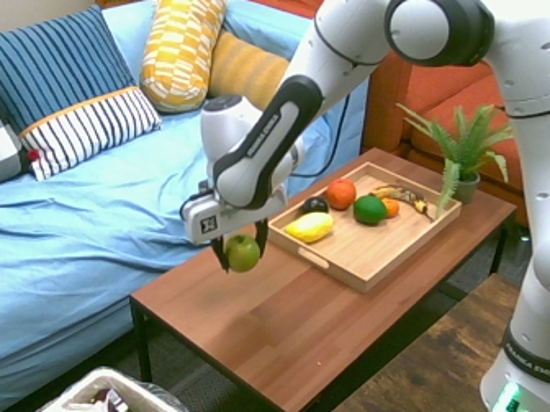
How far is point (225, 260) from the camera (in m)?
1.238
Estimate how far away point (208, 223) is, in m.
1.165
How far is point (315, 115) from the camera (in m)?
0.902
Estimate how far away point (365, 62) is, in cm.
87.4
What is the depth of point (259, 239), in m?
1.252
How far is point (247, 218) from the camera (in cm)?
120.2
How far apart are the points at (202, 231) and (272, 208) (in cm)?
14.3
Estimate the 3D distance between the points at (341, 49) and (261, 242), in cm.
49.2
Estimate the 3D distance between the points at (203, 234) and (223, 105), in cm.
24.7
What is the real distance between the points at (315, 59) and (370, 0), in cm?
10.7
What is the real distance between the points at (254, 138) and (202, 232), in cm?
28.2
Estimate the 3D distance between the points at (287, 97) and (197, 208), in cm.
32.1
